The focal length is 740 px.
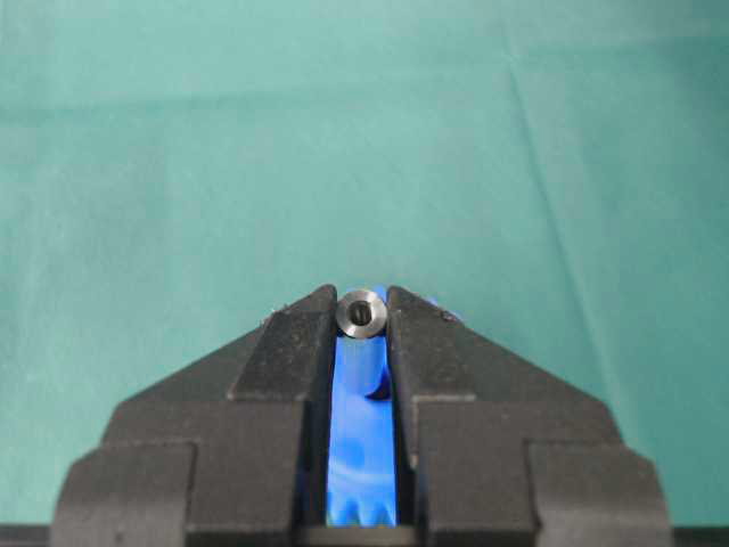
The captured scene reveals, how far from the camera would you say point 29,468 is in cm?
26.3

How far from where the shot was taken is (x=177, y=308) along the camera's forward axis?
29.1 cm

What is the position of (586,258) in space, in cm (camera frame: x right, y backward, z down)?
(9.2, -30.0, -1.1)

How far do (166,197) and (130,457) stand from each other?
24.6 cm

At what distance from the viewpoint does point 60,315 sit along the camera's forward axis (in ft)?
0.95

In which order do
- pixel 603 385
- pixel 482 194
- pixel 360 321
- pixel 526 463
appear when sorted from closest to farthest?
1. pixel 526 463
2. pixel 360 321
3. pixel 603 385
4. pixel 482 194

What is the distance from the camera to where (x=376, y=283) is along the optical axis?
29.6 centimetres

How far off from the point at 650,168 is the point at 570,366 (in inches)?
4.03

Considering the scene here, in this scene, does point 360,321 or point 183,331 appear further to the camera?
point 183,331

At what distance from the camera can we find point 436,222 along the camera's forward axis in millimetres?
308

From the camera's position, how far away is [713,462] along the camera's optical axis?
0.26 meters

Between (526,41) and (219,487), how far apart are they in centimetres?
32.1

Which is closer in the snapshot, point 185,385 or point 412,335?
point 185,385

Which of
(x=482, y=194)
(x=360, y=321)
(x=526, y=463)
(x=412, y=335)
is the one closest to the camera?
(x=526, y=463)

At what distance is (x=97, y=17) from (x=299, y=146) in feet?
0.42

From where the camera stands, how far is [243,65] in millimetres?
347

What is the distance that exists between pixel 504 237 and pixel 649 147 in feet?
0.27

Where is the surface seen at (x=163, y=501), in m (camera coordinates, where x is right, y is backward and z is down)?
(-0.021, -0.078, 0.023)

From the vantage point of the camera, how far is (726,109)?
1.096 feet

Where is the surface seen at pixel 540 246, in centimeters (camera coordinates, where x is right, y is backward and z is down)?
(7.4, -30.3, -1.5)

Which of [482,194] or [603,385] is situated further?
[482,194]

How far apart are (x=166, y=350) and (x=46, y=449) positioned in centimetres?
5.5

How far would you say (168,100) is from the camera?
1.110ft
